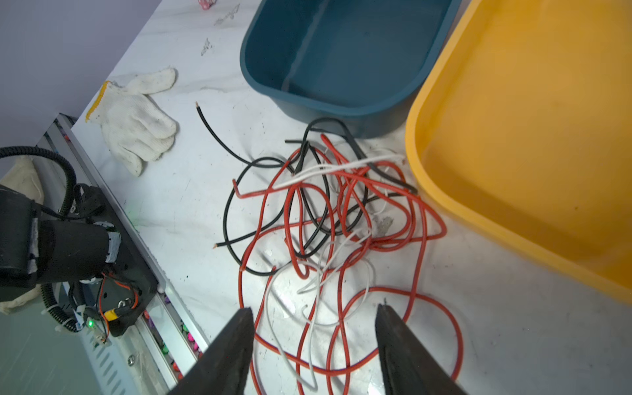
**One statement says the white glove is right of the image centre; another says it is left. Which should be rejected, the first or the second?**
the first

**Which vertical edge of the picture, left or right, is nearest to the white glove?**
left

